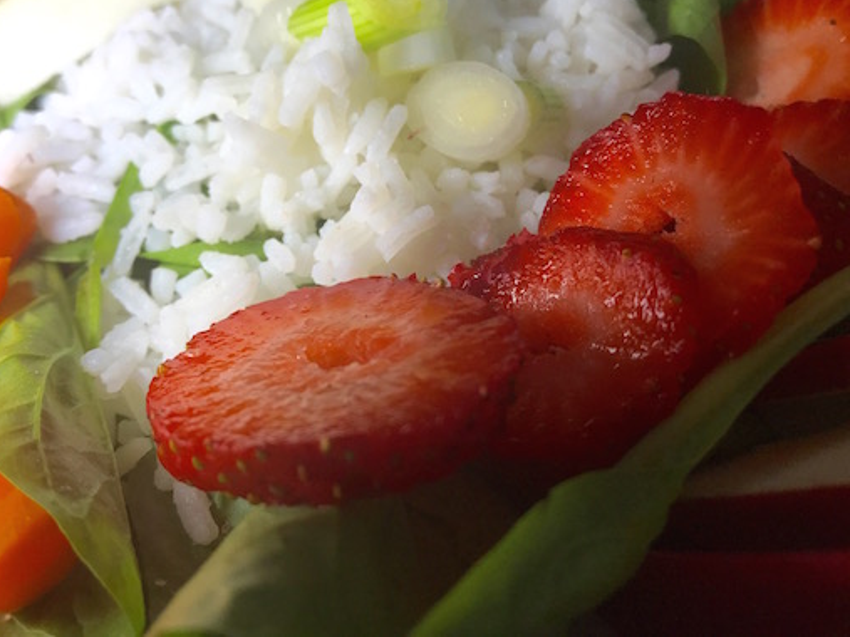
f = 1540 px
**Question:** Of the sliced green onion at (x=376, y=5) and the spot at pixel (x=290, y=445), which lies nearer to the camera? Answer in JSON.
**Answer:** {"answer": "spot at pixel (x=290, y=445)"}

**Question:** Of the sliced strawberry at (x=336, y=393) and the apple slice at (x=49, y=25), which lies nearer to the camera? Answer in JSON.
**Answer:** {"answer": "sliced strawberry"}

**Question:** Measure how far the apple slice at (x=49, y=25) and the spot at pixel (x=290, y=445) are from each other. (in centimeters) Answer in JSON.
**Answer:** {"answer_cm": 9.0}

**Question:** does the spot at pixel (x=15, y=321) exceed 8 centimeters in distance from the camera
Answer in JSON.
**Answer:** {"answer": true}

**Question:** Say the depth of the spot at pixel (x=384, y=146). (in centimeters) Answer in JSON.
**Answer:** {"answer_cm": 16.5}

